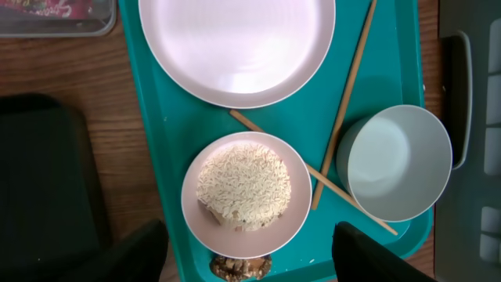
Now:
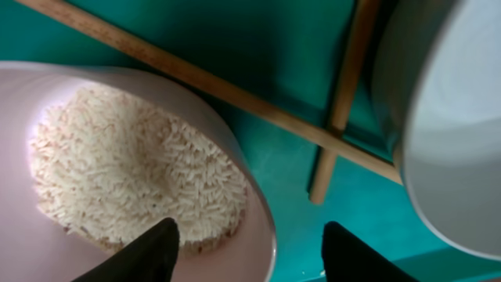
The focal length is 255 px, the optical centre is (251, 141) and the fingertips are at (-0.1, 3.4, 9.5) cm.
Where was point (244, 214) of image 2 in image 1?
[288, 204]
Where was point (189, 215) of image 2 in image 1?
[267, 201]
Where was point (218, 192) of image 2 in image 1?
[279, 192]
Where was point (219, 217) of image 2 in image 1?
[278, 204]
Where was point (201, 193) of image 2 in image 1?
[274, 192]
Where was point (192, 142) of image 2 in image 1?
[274, 170]
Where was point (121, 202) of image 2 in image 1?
[239, 192]
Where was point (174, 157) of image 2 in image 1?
[267, 175]
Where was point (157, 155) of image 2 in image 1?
[261, 173]
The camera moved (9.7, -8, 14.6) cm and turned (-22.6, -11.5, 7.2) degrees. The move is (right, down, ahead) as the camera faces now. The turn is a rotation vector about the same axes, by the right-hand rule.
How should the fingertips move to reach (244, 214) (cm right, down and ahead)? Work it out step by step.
Match in image 1: (288, 204)
Lens distortion: small
Without the rotation = (288, 204) rotated by (22.6, 11.5, -7.2) degrees = (344, 94)
Disparity in y = 94 - 214 = -120 px
Pixels from centre = 94 - 141 = -47 px
Depth = (focal length * move down - pixels from centre * move ahead) / disparity = (255 * (-8) - (-47) * 14.6) / (-120) = (-2040 - (-686.2)) / (-120) = -1353.8 / (-120) = 11.3 cm
Right of the camera = (x - centre x) * depth / focal length = (244 - 251) * 11.3 / 255 = -0.3 cm
Down from the camera = (y - centre y) * depth / focal length = (214 - 141) * 11.3 / 255 = 3.2 cm
Offset = (right, down, depth) - fingertips = (-0.3, 3.2, 11.3) - (-0.1, 3.4, 9.5) = (-0.2, -0.2, 1.8) cm
Would the fingertips close on that exact spot? no
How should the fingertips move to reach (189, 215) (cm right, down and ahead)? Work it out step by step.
Match in image 1: (267, 201)
Lens distortion: small
Without the rotation = (267, 201) rotated by (22.6, 11.5, -7.2) degrees = (321, 93)
Disparity in x = 321 - 189 = 132 px
Pixels from centre = 321 - 251 = 70 px
Depth = (focal length * move right - pixels from centre * move ahead) / disparity = (255 * 9.7 - 70 * 14.6) / 132 = (2473.5 - 1022) / 132 = 1451.5 / 132 = 11.0 cm
Right of the camera = (x - centre x) * depth / focal length = (189 - 251) * 11.0 / 255 = -2.7 cm
Down from the camera = (y - centre y) * depth / focal length = (215 - 141) * 11.0 / 255 = 3.2 cm
Offset = (right, down, depth) - fingertips = (-2.7, 3.2, 11.0) - (-0.1, 3.4, 9.5) = (-2.6, -0.2, 1.5) cm
Would the fingertips close on that exact spot? maybe
